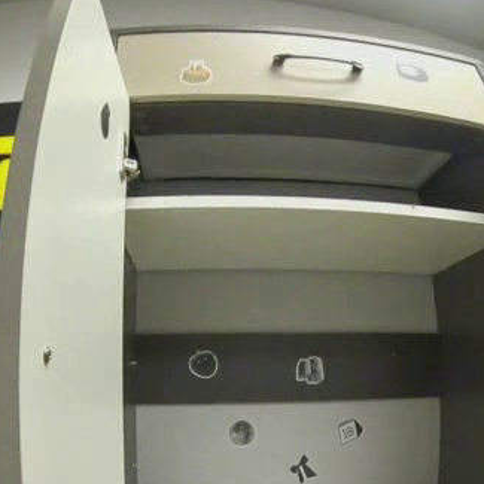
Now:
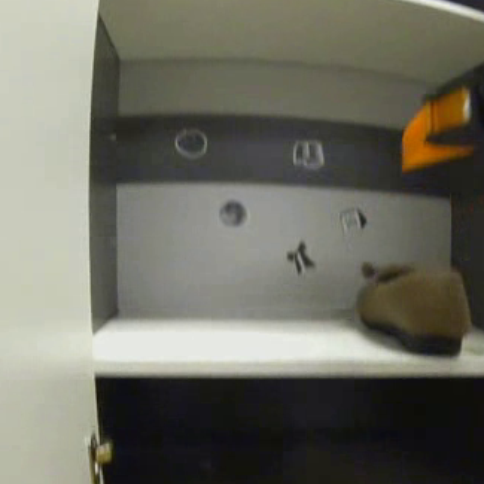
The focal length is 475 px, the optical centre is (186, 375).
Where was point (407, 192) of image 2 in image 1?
[398, 398]
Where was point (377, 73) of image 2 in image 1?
[371, 275]
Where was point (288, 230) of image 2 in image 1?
[291, 445]
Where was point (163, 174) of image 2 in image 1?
[178, 397]
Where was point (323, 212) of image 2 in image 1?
[323, 425]
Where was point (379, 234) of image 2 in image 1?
[373, 442]
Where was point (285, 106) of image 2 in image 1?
[287, 320]
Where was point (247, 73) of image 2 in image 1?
[254, 287]
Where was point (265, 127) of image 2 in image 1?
[270, 342]
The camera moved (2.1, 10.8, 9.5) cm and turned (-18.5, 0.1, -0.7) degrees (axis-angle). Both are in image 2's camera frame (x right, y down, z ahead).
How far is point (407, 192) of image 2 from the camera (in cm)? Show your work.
Match in image 1: (398, 398)
Lens distortion: too large to triangulate
Depth ≈ 59.0 cm
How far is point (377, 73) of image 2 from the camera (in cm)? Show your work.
Match in image 1: (371, 275)
Lens distortion: too large to triangulate
Depth ≈ 53.0 cm
